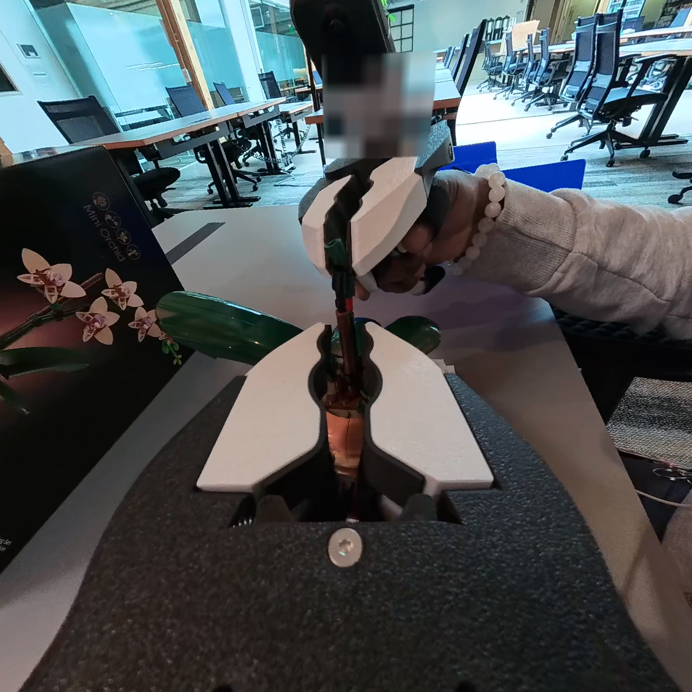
please estimate depth for the spot at pixel column 629, row 397
(A) 634 millimetres (B) 998 millimetres (C) 1571 millimetres
=> (B)
What is the direct line distance between the spot at pixel column 362, row 376 and the spot at pixel column 629, row 397?
(A) 1924 millimetres (B) 878 millimetres (C) 1300 millimetres
=> (C)
Depth ordering question: the spot at pixel column 678, row 422 in front of the spot at pixel column 8, row 345 relative to the camera?
(A) No (B) Yes
=> (A)
What is the true 3D distance from the spot at pixel column 19, row 354 to the spot at pixel column 8, row 345 (millimeters)?
=> 8 millimetres
How far is the spot at pixel column 19, row 354 from me, looking through this camera?
(A) 182 millimetres (B) 89 millimetres (C) 44 millimetres (D) 372 millimetres
=> (A)
how far away is the spot at pixel column 10, row 489 from the spot at pixel column 186, row 362
(A) 308 millimetres (B) 154 millimetres (C) 614 millimetres (D) 1223 millimetres
=> (B)
